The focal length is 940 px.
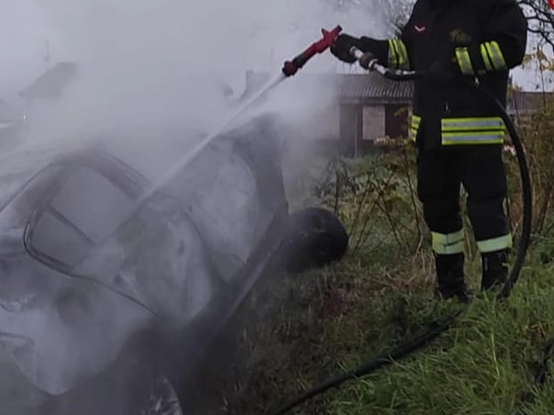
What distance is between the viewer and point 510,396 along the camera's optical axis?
146 inches

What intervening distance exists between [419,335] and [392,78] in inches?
52.2

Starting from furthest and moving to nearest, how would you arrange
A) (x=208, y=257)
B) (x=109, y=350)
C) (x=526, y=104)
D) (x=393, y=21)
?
1. (x=526, y=104)
2. (x=393, y=21)
3. (x=208, y=257)
4. (x=109, y=350)

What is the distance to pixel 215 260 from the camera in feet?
16.1

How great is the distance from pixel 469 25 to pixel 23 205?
239cm

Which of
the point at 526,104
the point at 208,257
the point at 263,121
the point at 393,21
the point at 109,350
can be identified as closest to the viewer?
the point at 109,350

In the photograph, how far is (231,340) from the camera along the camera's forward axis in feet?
16.9

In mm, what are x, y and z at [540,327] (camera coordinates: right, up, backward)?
(1163, -535, -4255)

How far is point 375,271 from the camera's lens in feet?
20.5

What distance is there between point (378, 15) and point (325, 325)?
2603 millimetres

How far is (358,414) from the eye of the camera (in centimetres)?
407

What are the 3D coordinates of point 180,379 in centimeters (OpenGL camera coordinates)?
(-45, -81, -438)

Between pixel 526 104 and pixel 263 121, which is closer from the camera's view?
pixel 263 121

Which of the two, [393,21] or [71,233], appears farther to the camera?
[393,21]

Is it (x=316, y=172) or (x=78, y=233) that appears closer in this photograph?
(x=78, y=233)

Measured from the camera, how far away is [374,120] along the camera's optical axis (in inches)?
1020

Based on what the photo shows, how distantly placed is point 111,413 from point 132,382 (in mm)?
196

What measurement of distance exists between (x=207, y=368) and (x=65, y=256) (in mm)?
1237

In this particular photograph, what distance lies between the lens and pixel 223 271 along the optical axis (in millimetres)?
4965

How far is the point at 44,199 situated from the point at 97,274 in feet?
1.48

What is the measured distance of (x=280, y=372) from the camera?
16.0 ft

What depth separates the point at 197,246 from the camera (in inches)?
187

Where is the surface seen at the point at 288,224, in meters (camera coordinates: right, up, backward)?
(0.08, -0.12, -6.25)
